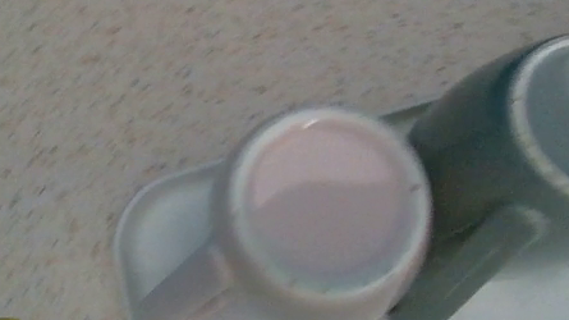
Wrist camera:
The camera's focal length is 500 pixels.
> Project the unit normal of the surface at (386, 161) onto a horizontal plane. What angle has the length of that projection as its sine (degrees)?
2 degrees
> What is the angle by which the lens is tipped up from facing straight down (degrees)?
17 degrees
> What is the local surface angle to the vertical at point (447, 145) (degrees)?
13 degrees
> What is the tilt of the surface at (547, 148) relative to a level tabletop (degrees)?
4 degrees
